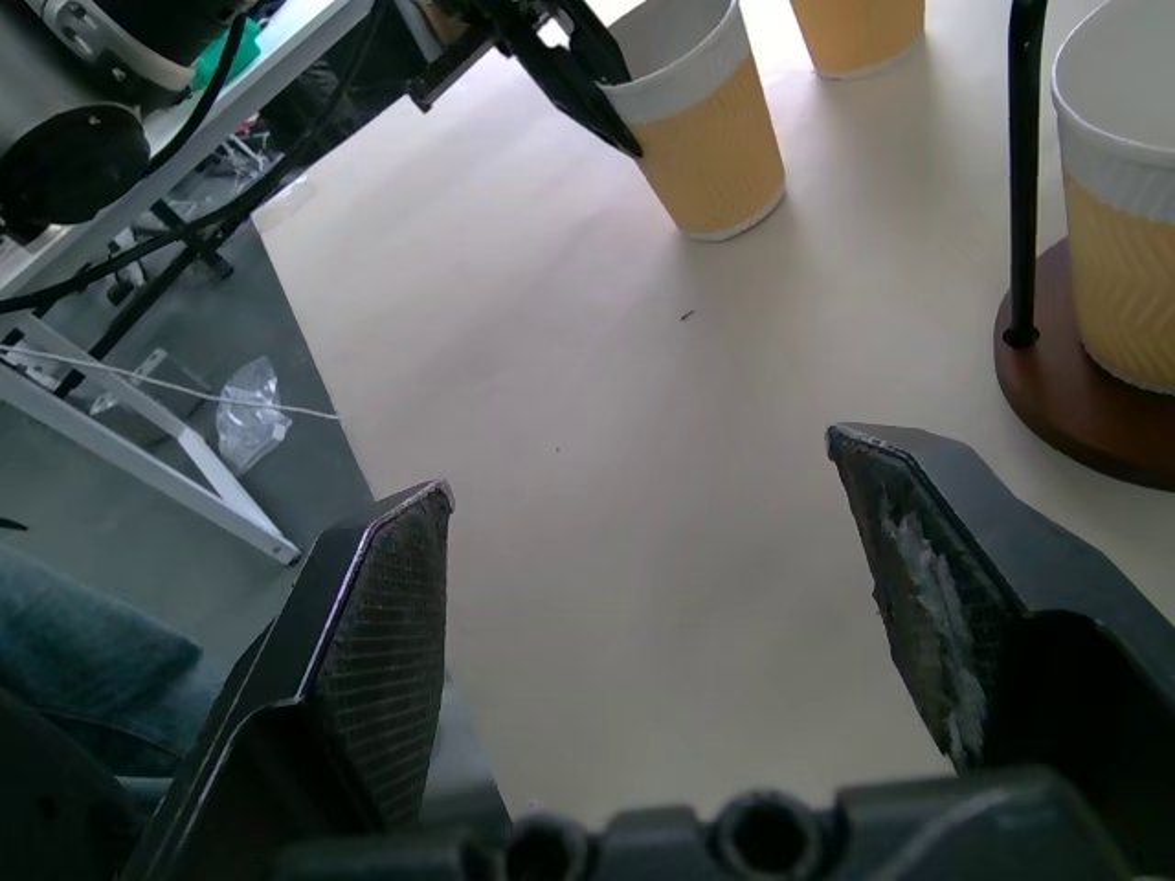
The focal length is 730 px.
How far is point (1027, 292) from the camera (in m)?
0.22
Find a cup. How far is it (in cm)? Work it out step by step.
Location: (694, 111)
Edge pixels: (635, 134), (764, 97)
Size in pixels = √((764 − 635)² + (134 − 97)²) = 134 px
True size ≈ 5.8 cm
Distance = focal length × true size ÷ size in pixels = 730 × 5.8 ÷ 134 = 31.6 cm
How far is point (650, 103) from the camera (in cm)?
29.2
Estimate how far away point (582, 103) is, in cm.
29.5
